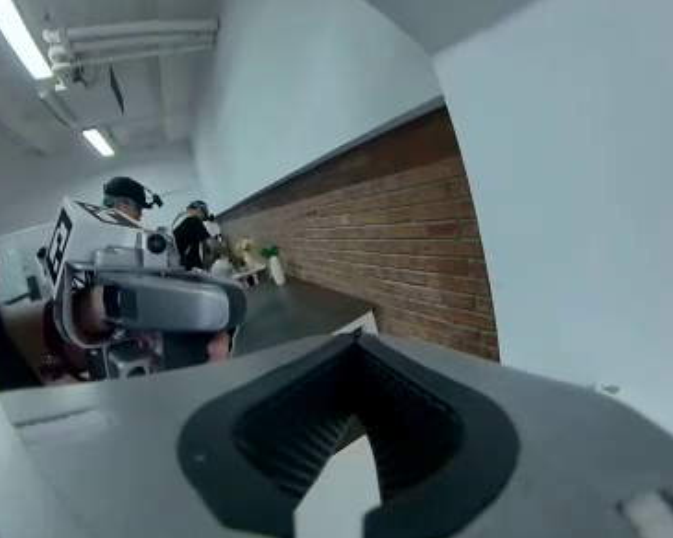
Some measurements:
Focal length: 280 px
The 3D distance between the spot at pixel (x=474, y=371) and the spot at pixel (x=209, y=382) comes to 8.0 centimeters.
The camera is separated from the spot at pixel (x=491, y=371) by 8.3 centimeters.
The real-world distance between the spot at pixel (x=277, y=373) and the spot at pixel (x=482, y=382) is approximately 6.2 centimeters.
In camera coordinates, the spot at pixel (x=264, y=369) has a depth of 8.7 centimeters.
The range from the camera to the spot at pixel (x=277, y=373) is 8.6 centimeters.
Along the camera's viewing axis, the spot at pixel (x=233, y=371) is 8.4 centimeters out.
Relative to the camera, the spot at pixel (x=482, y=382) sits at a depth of 7.9 centimeters.
